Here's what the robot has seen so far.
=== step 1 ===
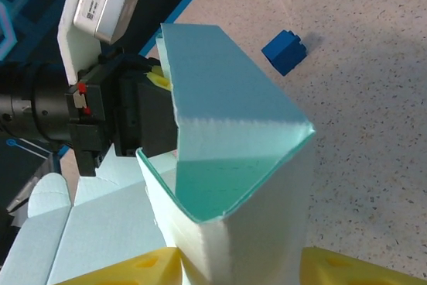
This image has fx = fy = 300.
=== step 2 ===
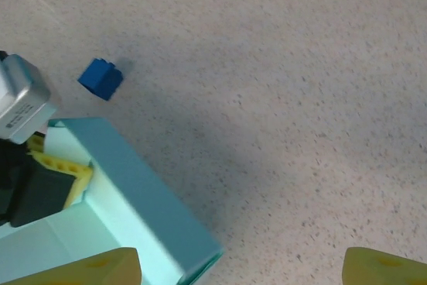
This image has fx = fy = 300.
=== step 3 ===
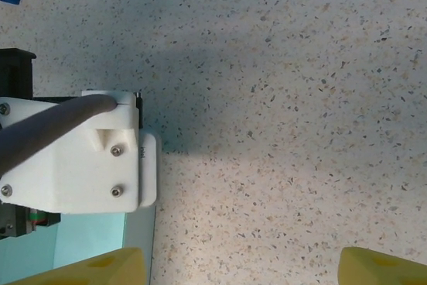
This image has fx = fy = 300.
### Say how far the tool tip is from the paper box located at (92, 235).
19.8 centimeters

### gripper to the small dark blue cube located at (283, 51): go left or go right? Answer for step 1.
right

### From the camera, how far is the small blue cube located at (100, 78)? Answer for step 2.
38.0 centimeters

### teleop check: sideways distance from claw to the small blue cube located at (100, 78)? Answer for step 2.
17.3 centimeters left

